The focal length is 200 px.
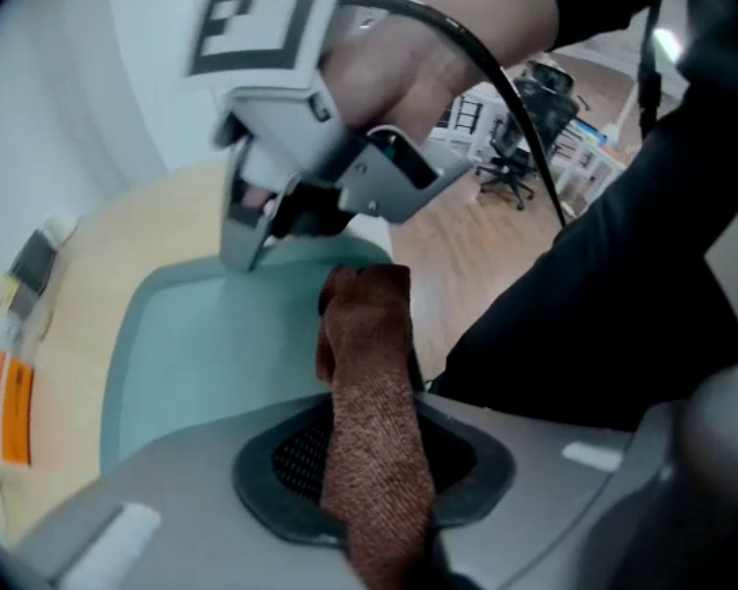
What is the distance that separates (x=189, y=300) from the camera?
0.467 ft

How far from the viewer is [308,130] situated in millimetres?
67

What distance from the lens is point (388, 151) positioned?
0.10 meters

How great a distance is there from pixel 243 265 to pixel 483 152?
9.397ft

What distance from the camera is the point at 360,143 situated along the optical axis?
7.8 centimetres

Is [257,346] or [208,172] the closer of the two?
[257,346]

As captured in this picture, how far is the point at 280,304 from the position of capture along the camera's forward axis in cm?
14.4

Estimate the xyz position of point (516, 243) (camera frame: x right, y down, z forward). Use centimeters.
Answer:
(105.9, -37.2, 126.2)

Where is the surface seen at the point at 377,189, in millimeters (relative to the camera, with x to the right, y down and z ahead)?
(5, -57, 103)

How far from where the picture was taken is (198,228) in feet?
0.63

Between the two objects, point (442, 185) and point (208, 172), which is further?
point (208, 172)

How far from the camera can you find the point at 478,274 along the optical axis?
1101 millimetres

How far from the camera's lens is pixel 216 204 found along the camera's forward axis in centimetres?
21.4

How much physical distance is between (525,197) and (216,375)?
248.0cm

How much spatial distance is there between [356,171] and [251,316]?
4.72 inches

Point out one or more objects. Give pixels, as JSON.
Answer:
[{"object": "brown cloth", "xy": [368, 343]}]

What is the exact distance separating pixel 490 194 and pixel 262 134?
6.801 feet

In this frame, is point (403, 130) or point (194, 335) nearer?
point (403, 130)
